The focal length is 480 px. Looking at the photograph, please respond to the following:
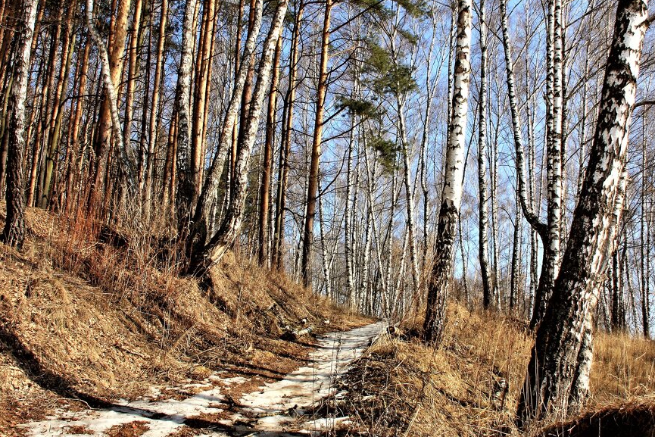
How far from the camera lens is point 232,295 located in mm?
7603

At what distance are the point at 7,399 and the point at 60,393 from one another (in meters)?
0.38

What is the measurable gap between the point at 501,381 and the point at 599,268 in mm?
2388

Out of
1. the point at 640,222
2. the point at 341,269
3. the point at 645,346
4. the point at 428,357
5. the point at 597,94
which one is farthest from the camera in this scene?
the point at 341,269

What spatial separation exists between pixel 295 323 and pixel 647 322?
1408 centimetres

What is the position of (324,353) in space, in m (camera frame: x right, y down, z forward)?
(-0.03, 1.88, 6.73)

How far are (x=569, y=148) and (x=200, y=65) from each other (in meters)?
14.8

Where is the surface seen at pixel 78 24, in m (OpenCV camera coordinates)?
(-5.75, -4.50, 11.28)

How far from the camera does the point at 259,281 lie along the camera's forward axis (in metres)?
9.19

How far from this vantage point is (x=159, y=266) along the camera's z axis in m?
6.85

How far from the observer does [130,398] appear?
13.5ft

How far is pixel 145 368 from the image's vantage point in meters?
4.85

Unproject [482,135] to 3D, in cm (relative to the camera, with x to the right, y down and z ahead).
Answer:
(391, -210, 1172)

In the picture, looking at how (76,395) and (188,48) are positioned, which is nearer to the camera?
(76,395)

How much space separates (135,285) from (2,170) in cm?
846

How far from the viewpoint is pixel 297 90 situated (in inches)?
826

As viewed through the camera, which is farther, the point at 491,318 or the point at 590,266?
the point at 491,318

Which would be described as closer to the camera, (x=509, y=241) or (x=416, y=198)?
(x=416, y=198)

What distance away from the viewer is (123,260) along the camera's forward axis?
20.0ft

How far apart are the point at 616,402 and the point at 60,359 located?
13.8 feet

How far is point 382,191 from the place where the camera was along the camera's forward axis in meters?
26.8

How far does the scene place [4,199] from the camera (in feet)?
27.7

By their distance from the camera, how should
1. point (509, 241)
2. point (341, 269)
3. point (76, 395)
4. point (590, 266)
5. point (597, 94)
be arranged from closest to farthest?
point (590, 266)
point (76, 395)
point (597, 94)
point (509, 241)
point (341, 269)
